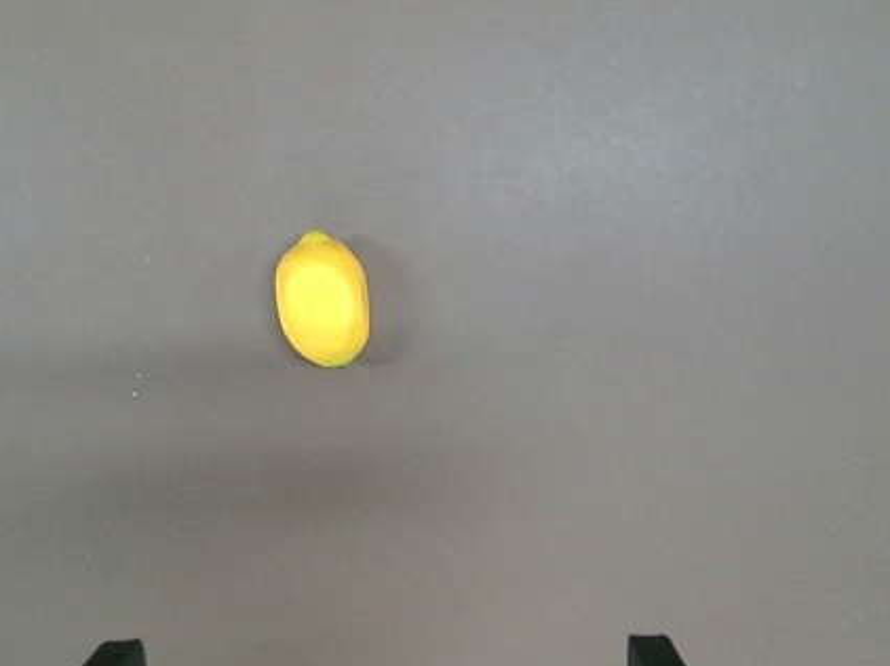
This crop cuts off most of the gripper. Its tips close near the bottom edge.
The lemon at column 321, row 279 sideways from the fingers: how far? 6.3 centimeters to the left.
Quick check: fingertips to the lemon at column 321, row 279, along the approach axis, how far? About 37.0 centimeters.
To aim the TCP right at the lemon at column 321, row 279, is that up or down in the image? Up.
